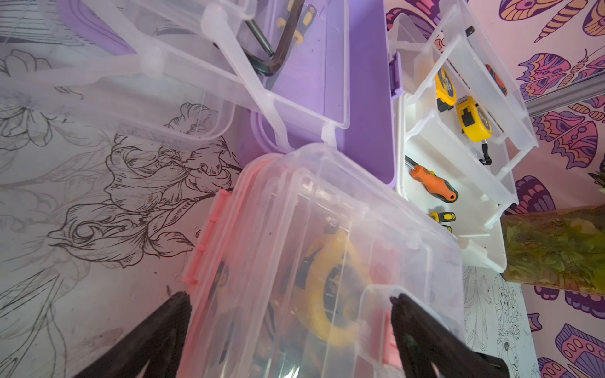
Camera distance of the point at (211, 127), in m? 0.200 m
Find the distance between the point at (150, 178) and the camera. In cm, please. 16.7 cm
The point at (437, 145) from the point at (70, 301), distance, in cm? 36.1 cm
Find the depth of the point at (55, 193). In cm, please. 13.8 cm
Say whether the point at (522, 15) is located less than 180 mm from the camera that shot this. No
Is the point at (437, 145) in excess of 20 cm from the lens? Yes
